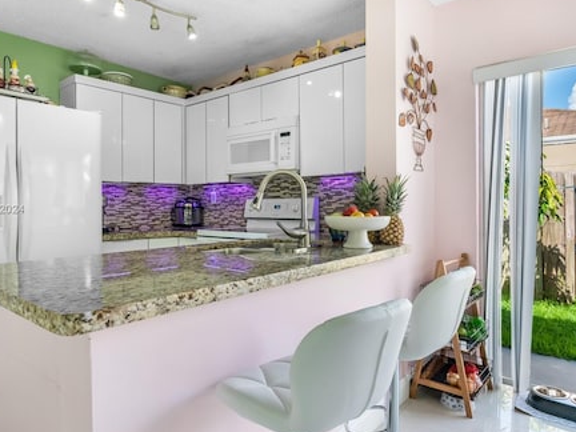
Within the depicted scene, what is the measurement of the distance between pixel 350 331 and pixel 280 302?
573 mm

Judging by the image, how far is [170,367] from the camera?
115cm

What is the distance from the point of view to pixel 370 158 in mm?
2419

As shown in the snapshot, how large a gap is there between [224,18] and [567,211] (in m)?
2.60

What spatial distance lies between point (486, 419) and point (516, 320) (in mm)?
605

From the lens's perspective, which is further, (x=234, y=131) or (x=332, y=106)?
(x=234, y=131)

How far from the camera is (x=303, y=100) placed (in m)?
3.14

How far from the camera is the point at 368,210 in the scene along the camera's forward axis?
2.28 meters

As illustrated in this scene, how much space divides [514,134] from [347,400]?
6.91ft

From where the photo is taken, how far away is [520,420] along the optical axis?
2283 millimetres

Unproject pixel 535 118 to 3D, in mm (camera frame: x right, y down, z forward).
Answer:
(1452, -578, 2443)

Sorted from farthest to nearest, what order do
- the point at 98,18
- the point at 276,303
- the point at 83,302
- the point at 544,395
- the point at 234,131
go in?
the point at 234,131, the point at 98,18, the point at 544,395, the point at 276,303, the point at 83,302

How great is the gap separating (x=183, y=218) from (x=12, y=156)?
1.88 meters

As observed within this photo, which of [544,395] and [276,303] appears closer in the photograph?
[276,303]

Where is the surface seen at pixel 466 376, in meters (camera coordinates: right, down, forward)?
(1.02, 0.92, 2.40)

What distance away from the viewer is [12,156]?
2.52 metres

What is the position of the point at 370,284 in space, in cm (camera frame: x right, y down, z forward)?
(41, 34, 207)

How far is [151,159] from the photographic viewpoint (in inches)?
152

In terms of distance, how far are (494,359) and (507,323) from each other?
25 cm

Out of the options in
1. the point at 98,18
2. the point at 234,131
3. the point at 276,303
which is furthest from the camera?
the point at 234,131

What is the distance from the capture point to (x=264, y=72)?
350 centimetres

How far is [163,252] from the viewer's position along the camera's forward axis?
1.86m

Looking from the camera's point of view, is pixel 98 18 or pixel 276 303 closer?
pixel 276 303
